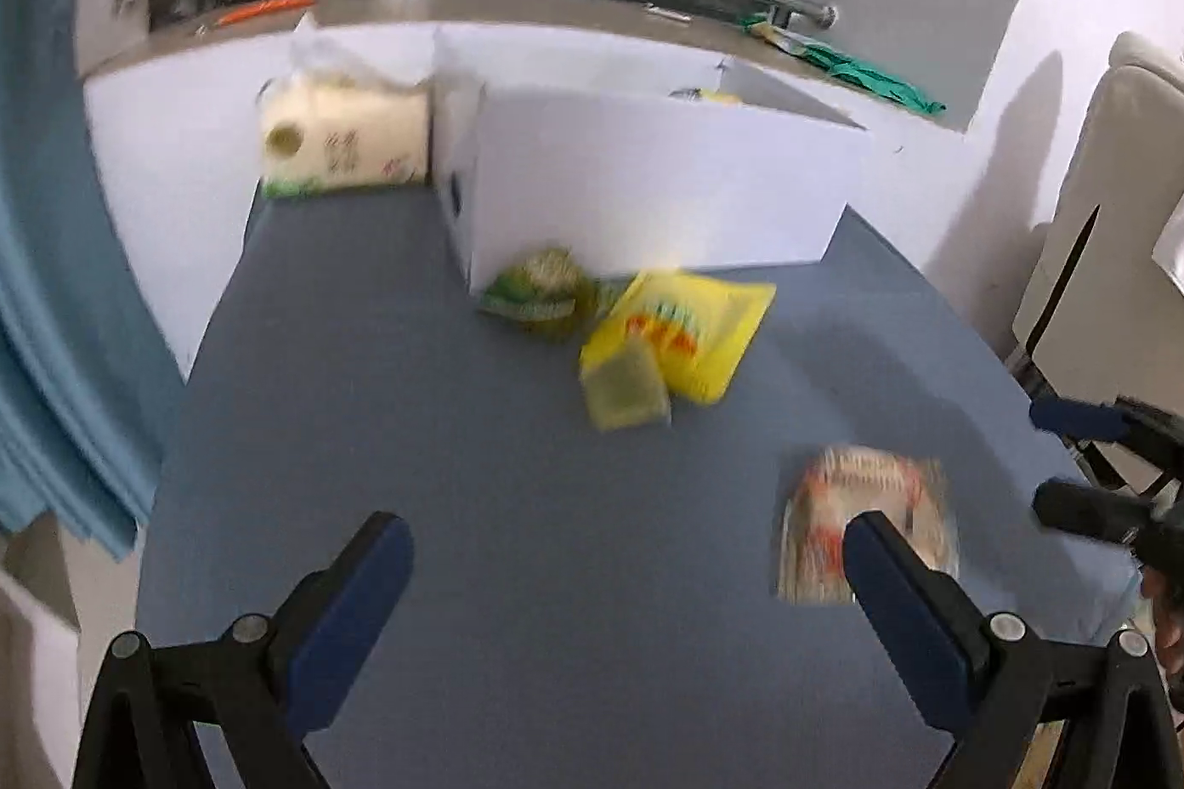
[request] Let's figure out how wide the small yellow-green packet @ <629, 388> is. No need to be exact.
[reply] Approximately 4cm.
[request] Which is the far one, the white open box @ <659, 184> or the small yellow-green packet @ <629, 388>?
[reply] The white open box.
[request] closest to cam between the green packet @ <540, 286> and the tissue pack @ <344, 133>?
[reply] The green packet.
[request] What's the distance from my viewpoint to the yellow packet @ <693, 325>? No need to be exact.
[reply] Approximately 26cm.
